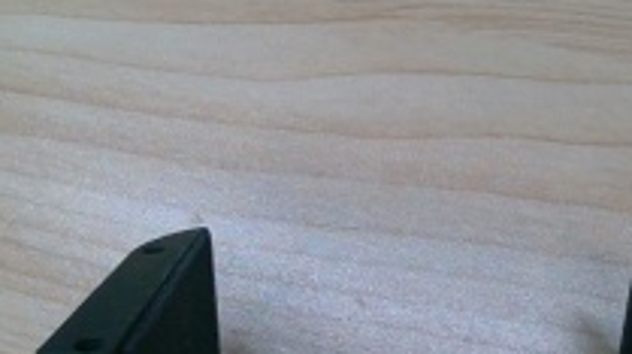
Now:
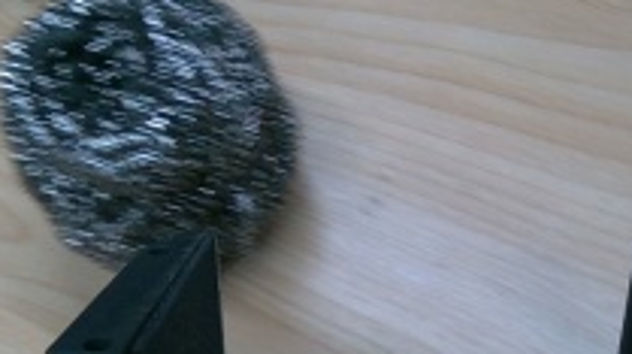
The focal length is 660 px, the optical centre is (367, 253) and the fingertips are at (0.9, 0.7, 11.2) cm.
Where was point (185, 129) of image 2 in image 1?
out of view
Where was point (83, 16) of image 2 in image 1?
out of view
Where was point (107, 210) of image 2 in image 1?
out of view
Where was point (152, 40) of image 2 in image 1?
out of view
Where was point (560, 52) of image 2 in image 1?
[157, 36]
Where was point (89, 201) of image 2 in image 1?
out of view
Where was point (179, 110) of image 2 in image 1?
out of view
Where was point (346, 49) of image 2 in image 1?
out of view
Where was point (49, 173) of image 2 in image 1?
out of view
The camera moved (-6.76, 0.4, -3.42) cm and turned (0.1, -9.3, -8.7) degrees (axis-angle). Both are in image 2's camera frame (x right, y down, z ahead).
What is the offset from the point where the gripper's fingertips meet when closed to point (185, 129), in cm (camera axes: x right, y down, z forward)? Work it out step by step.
Same point in image 1: out of view, so can't triangulate
Depth by eye ≈ 11.9 cm
Right of the camera = (x − centre x) × depth / focal length = (185 − 367) × 11.9 / 660 = -3.3 cm
Down from the camera = (y − centre y) × depth / focal length = (129 − 253) × 11.9 / 660 = -2.2 cm
From the fingertips = (right, down, depth) − fingertips = (-3.3, -2.2, 11.9) − (0.9, 0.7, 11.2) = (-4.2, -2.9, 0.7) cm
Between the fingers? no
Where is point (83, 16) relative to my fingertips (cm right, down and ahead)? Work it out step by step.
Same point in image 1: out of view, so can't triangulate
Depth by eye ≈ 12.8 cm
Right of the camera = (x − centre x) × depth / focal length = (83 − 367) × 12.8 / 660 = -5.5 cm
Down from the camera = (y − centre y) × depth / focal length = (16 − 253) × 12.8 / 660 = -4.6 cm
From the fingertips = (right, down, depth) − fingertips = (-5.5, -4.6, 12.8) − (0.9, 0.7, 11.2) = (-6.4, -5.3, 1.6) cm
Between the fingers? no
